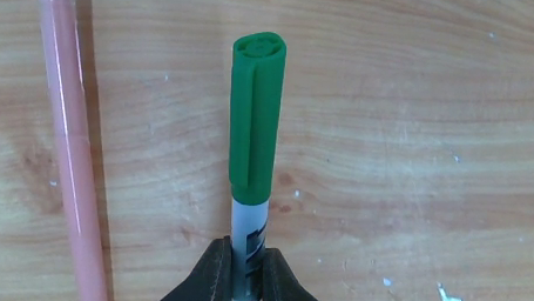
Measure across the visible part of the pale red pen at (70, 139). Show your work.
True size ≈ 1.1 cm
Endpoints: (54, 141), (88, 137)
Size in the image = √((88 − 54)² + (141 − 137)²) = 34 px
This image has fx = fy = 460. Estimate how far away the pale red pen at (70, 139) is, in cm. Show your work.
Depth = focal length × true size ÷ size in the image = 460 × 1.1 ÷ 34 = 14.9 cm
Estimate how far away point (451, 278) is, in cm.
17.9
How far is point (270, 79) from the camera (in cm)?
9.9
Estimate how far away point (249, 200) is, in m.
0.117
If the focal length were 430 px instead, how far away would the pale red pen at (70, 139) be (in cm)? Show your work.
Depth = focal length × true size ÷ size in the image = 430 × 1.1 ÷ 34 = 13.9 cm
